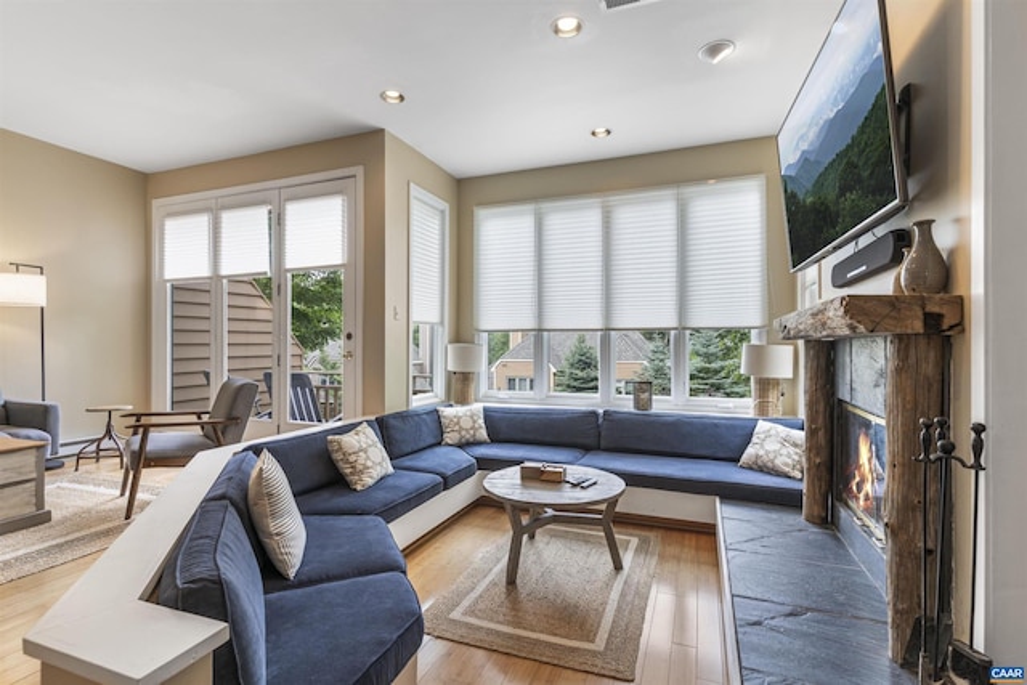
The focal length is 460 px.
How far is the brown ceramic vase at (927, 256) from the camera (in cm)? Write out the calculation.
Endpoints: (923, 219), (923, 295)
Real size ≈ 22.5 cm
Size in the image = 295 - 219 = 76 px
Depth = focal length × real size / size in the image = 460 × 22.5 / 76 = 136.2 cm
